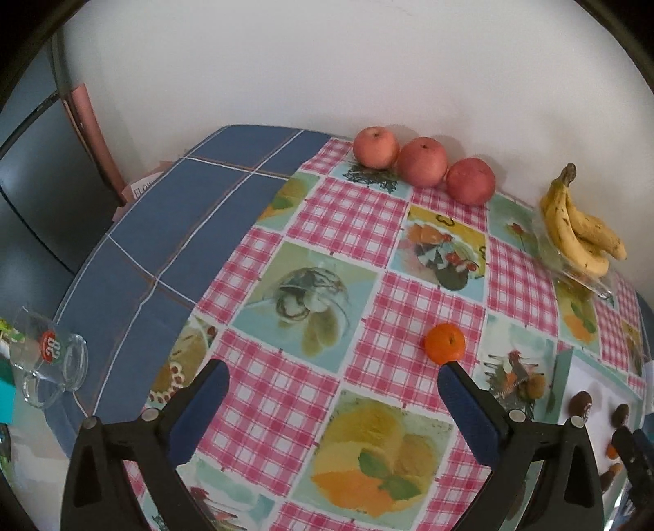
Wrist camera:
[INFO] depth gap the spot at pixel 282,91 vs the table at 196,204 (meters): 0.05
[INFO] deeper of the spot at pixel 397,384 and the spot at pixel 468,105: spot at pixel 468,105
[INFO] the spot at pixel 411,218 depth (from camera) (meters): 0.30
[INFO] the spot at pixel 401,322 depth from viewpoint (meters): 0.24
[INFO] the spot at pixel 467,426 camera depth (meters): 0.07
